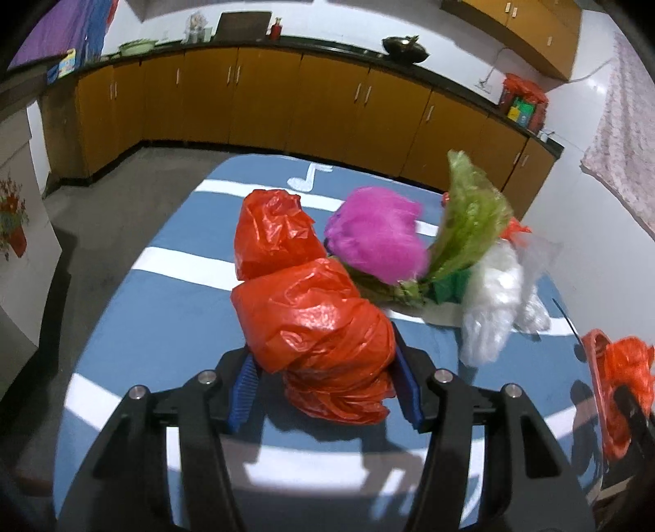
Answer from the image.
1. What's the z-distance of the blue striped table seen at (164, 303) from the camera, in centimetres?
~15.9 cm
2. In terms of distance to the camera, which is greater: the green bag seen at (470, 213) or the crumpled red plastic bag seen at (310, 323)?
the green bag
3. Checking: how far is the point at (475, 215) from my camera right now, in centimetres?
~13.5 cm
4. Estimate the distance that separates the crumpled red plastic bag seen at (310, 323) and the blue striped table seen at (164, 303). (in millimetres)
~137 mm
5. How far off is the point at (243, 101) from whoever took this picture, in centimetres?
~119.1 cm
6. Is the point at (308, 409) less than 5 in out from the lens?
yep
